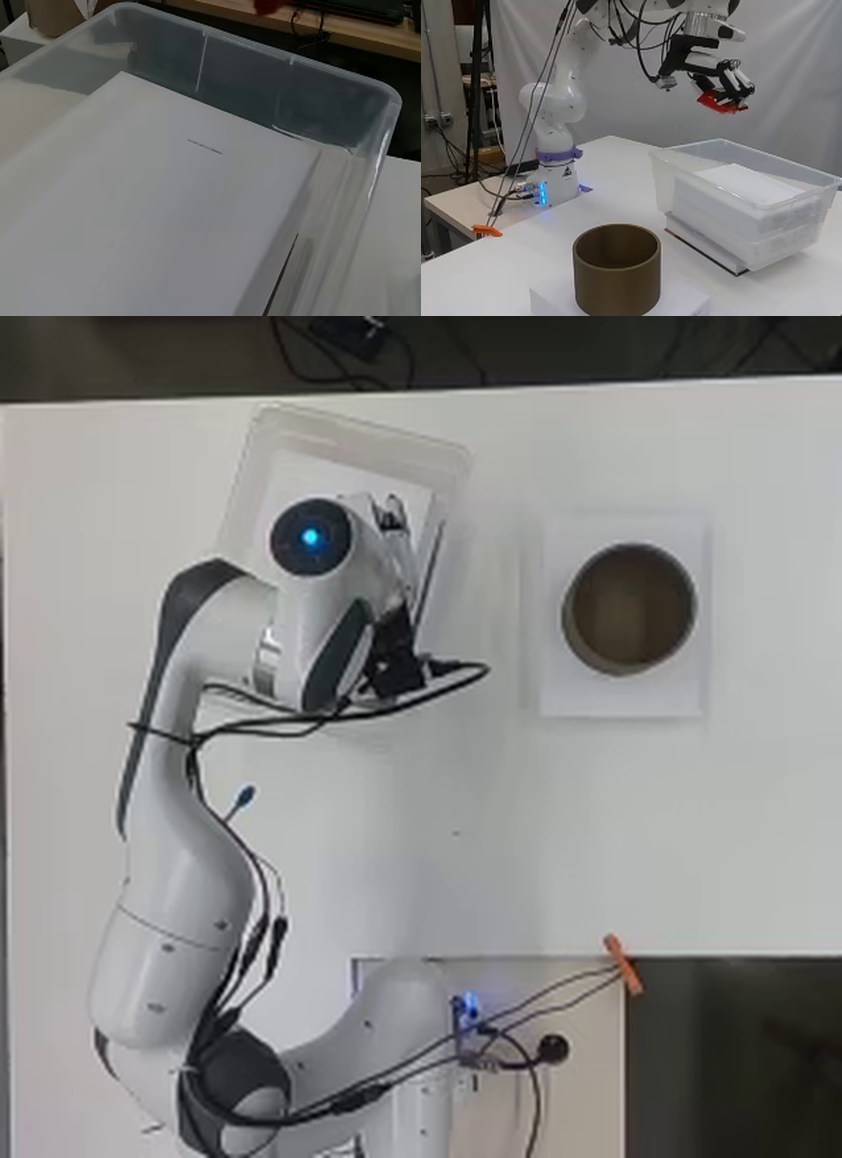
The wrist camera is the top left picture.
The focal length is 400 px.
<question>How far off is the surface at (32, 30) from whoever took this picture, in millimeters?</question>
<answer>1252</answer>
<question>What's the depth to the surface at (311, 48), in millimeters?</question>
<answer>1011</answer>
